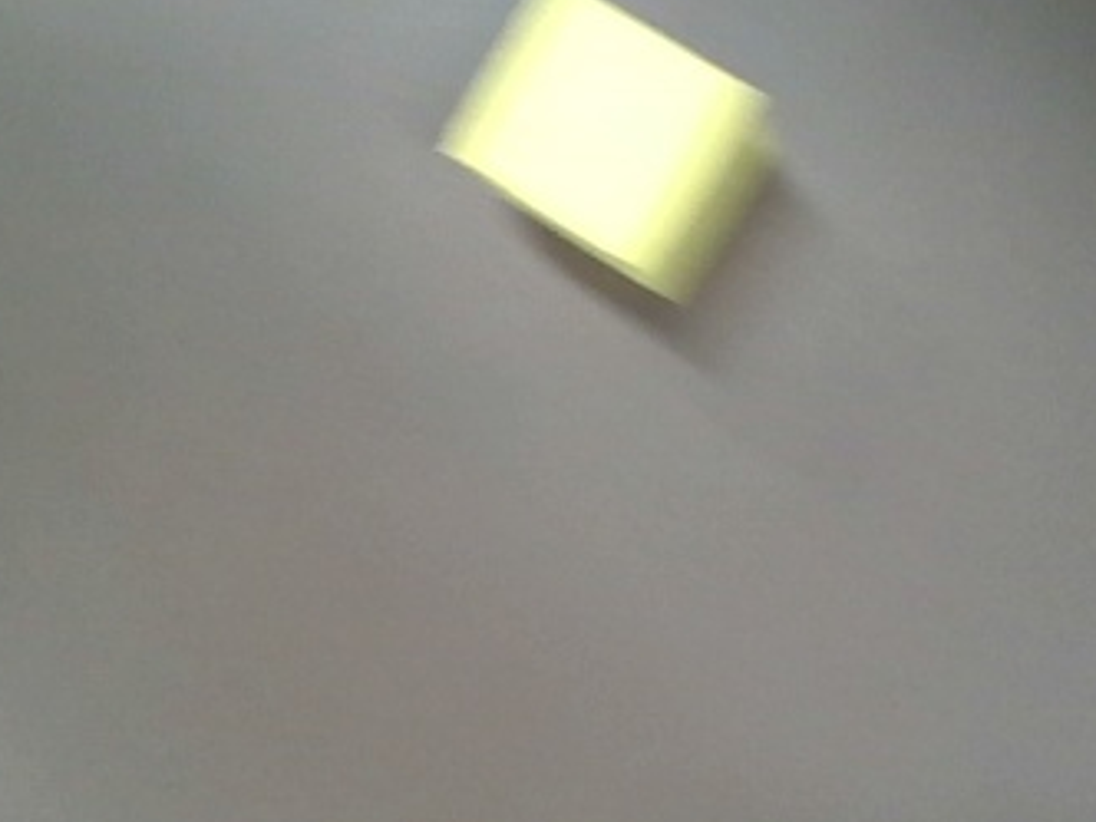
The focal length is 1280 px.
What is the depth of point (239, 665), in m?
0.451
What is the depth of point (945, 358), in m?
0.406
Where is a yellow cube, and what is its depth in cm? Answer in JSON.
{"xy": [609, 140], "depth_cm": 35.4}
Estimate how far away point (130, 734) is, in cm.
45.8
